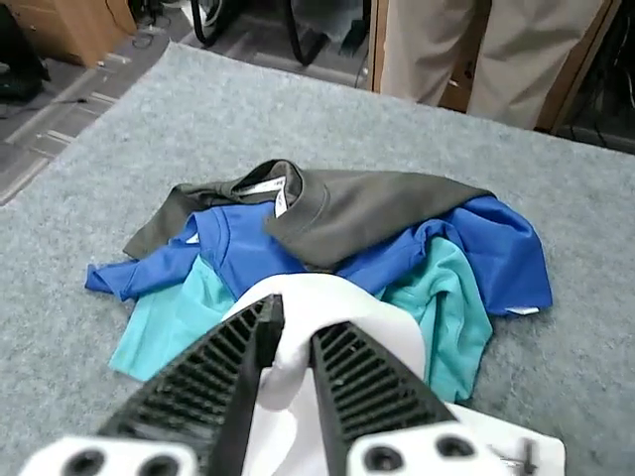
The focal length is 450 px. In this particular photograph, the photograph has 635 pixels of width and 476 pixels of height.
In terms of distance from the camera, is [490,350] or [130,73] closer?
[490,350]

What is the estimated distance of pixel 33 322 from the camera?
1.313 ft

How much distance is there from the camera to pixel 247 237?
0.376 metres

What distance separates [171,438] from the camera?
0.259 ft

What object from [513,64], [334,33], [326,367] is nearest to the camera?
[326,367]

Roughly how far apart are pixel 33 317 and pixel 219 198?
195 mm

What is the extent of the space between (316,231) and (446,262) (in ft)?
0.326

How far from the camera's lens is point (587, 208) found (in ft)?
1.296

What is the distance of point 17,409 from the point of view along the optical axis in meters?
0.354

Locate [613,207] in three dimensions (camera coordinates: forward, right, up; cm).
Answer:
(39.2, 26.7, 2.1)

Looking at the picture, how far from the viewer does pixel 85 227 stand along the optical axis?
461 millimetres

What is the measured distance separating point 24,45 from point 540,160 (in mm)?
1738

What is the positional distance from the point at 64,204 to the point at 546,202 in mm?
479

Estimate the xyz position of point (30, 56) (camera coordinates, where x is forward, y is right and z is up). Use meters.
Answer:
(1.590, -0.968, 0.618)

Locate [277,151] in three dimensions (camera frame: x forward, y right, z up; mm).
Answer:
(492, -31, 88)

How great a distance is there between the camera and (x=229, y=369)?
0.326 feet

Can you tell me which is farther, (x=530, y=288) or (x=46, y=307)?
(x=46, y=307)

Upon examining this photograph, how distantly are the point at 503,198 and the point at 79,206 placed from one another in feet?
1.396

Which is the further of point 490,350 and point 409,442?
point 490,350

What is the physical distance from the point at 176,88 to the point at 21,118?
1.309m

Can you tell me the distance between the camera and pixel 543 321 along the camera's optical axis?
0.348 metres

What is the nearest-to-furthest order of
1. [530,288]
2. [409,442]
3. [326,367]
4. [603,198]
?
[409,442], [326,367], [530,288], [603,198]

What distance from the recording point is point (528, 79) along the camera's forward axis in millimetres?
703
